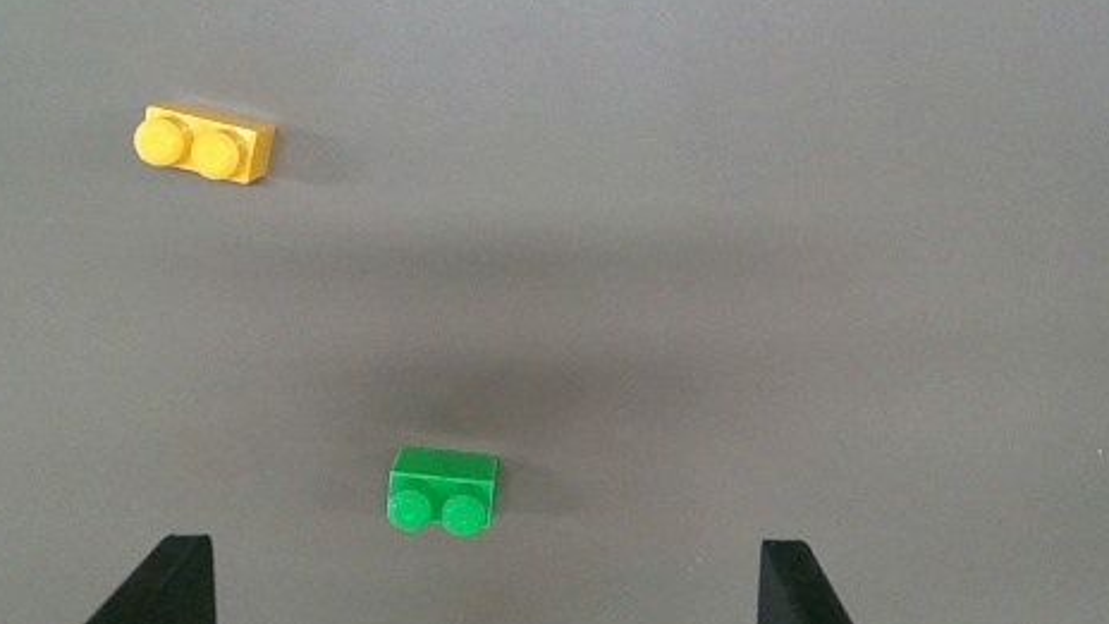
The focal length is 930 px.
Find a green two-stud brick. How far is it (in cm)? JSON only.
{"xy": [440, 491], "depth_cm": 55.2}
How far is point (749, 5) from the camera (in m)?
0.541
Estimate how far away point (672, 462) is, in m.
0.596
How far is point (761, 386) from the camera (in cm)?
58.6
